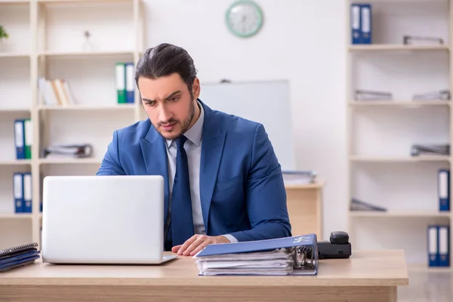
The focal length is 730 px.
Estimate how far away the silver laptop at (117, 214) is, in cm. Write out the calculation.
Edge pixels: (41, 255), (176, 256)
Real size ≈ 34.2 cm
Size in the image = sqrt((176 - 41)^2 + (256 - 255)^2) = 135 px
Depth = focal length * real size / size in the image = 730 * 34.2 / 135 = 184.9 cm
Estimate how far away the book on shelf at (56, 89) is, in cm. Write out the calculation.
Edge pixels: (39, 92), (70, 92)
Real size ≈ 23.5 cm
Size in the image = 70 - 39 = 31 px
Depth = focal length * real size / size in the image = 730 * 23.5 / 31 = 553.4 cm
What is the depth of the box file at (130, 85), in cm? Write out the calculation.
Edge pixels: (130, 63), (131, 103)
Real size ≈ 29.9 cm
Size in the image = sqrt((131 - 130)^2 + (103 - 63)^2) = 40 px
Depth = focal length * real size / size in the image = 730 * 29.9 / 40 = 545.7 cm
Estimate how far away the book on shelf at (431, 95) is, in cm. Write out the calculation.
Edge pixels: (413, 95), (450, 95)
Real size ≈ 26.7 cm
Size in the image = 450 - 413 = 37 px
Depth = focal length * real size / size in the image = 730 * 26.7 / 37 = 526.8 cm
